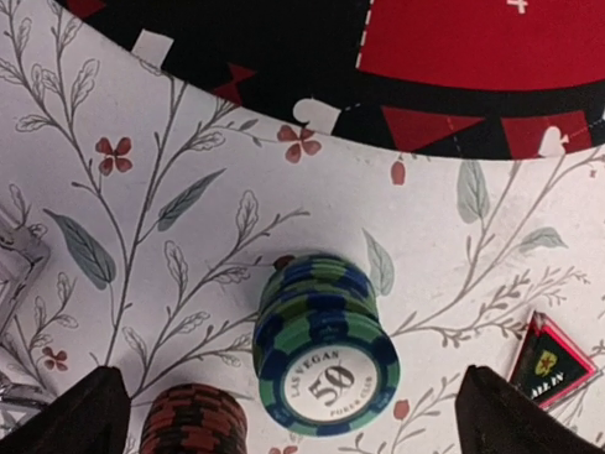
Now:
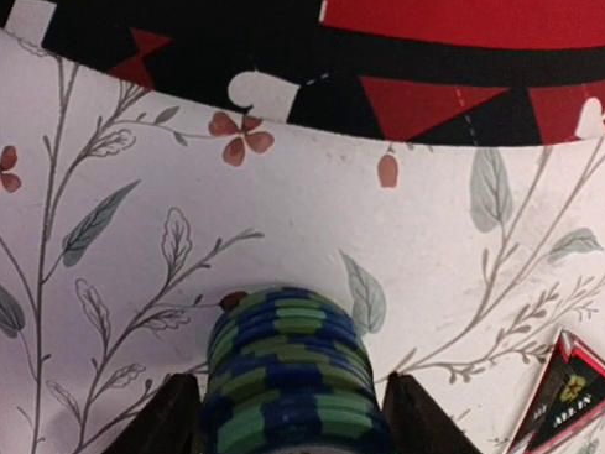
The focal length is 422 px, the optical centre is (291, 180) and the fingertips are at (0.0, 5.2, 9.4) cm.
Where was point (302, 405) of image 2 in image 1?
[335, 315]
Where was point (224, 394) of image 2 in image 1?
[277, 312]
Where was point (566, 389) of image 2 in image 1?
[539, 362]
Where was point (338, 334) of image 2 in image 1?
[355, 283]
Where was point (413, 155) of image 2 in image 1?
[416, 162]
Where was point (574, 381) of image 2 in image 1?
[546, 356]
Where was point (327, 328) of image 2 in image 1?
[348, 277]
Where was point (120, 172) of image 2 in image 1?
[211, 162]
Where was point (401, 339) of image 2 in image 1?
[405, 303]
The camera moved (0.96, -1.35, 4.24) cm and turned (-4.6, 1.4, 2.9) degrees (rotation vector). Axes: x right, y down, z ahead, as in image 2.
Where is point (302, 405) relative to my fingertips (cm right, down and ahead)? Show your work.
Same point in image 1: (335, 315)
Lens distortion: too large to triangulate
Depth ≈ 6.8 cm
Right of the camera ≈ 0.2 cm
Down from the camera ≈ 4.0 cm
From the fingertips = (right, down, depth) - fingertips = (0.2, 4.0, 6.8) - (0.0, 5.2, 9.4) = (0.2, -1.2, -2.6) cm
If I closed now, would that point be between the fingertips? no
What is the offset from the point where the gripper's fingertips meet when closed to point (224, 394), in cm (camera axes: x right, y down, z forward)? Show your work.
Same point in image 1: (277, 312)
Lens distortion: too large to triangulate
Depth ≈ 7.4 cm
Right of the camera ≈ -1.3 cm
Down from the camera ≈ 4.2 cm
From the fingertips = (right, down, depth) - fingertips = (-1.3, 4.2, 7.4) - (0.0, 5.2, 9.4) = (-1.3, -1.0, -2.0) cm
If I closed now, would that point be between the fingertips? maybe
